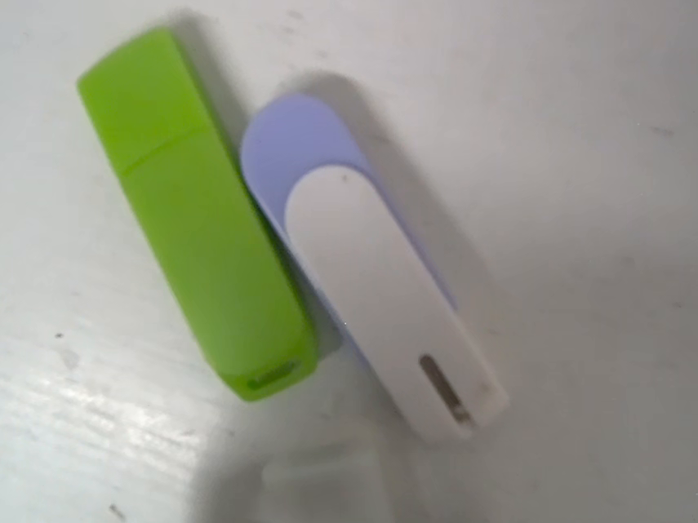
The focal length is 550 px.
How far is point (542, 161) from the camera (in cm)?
9.0
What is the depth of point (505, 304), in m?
0.094
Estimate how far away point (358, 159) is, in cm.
8.6
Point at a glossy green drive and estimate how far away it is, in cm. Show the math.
Location: (142, 95)
Edge pixels: (149, 242), (249, 194)
Span in pixels = √((249 − 149)² + (242 − 194)²) = 111 px
Physical span ≈ 1.8 cm
Distance = focal length × physical span ÷ span in pixels = 550 × 1.8 ÷ 111 = 8.9 cm
